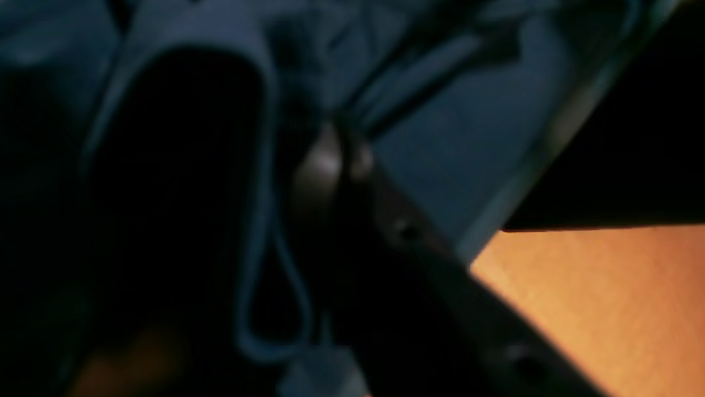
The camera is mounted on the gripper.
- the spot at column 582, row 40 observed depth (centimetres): 26.0
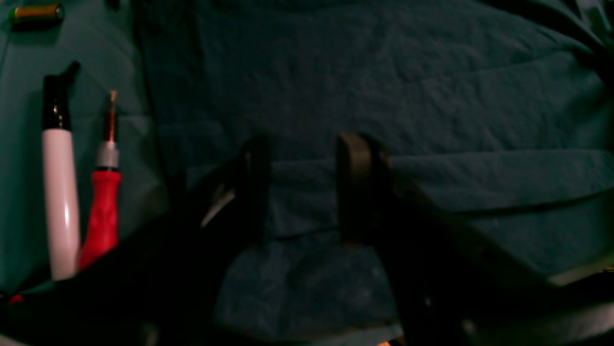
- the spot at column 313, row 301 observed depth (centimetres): 19.4
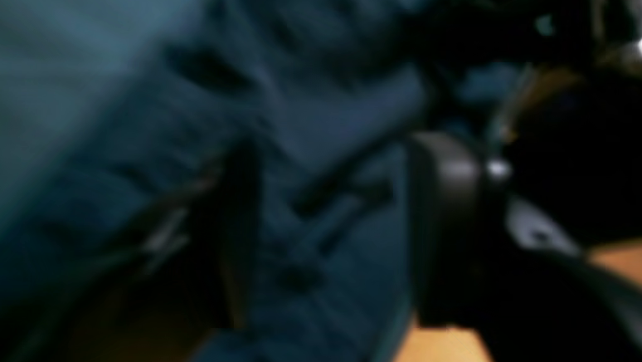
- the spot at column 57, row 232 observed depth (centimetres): 18.5
